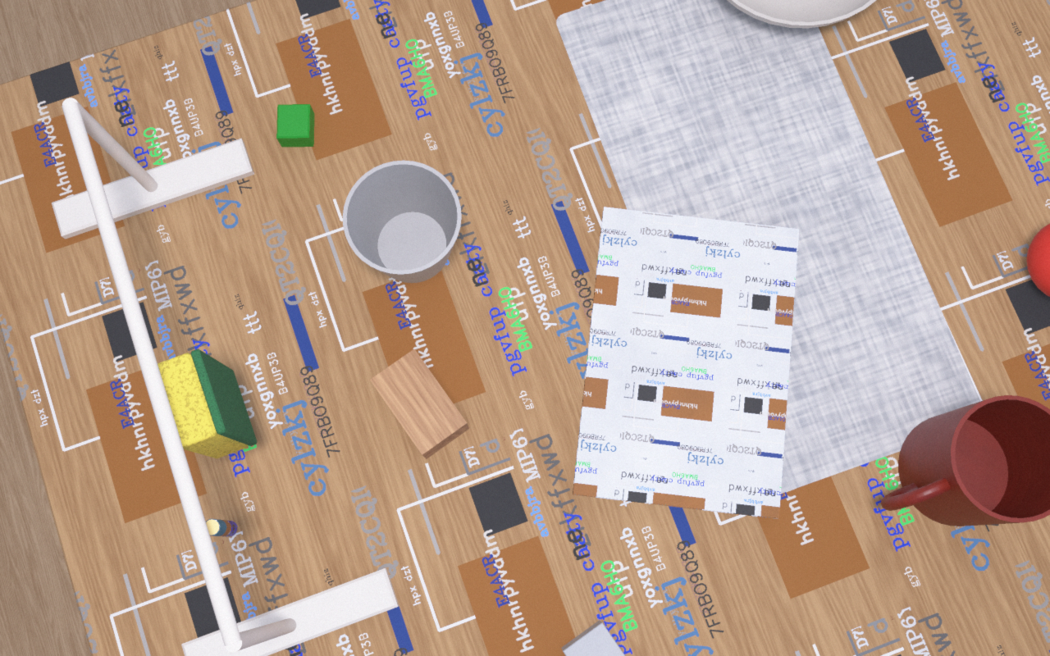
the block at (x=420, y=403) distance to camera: 82.3cm
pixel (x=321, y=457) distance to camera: 85.3cm
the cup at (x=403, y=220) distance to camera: 88.7cm
